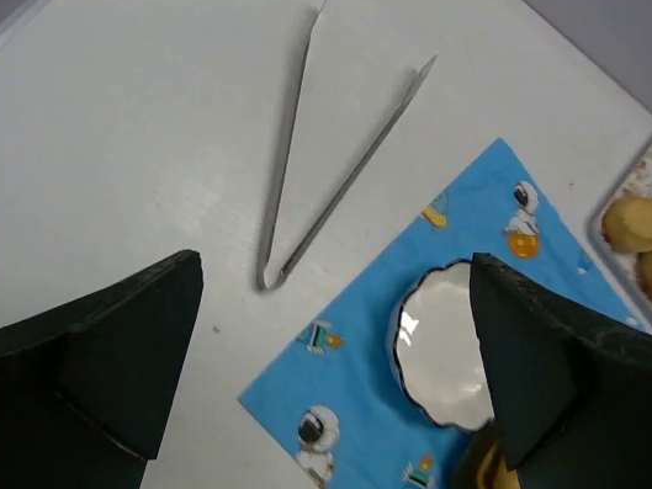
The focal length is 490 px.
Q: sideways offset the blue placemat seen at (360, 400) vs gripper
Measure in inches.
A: Right by 0.5 in
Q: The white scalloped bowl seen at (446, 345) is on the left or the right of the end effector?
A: Right
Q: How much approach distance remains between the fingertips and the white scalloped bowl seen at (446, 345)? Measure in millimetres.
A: 100 mm
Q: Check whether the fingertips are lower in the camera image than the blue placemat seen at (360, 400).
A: No
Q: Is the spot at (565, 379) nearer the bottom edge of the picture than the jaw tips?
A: Yes
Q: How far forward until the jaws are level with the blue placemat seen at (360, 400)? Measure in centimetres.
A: 5.0 cm
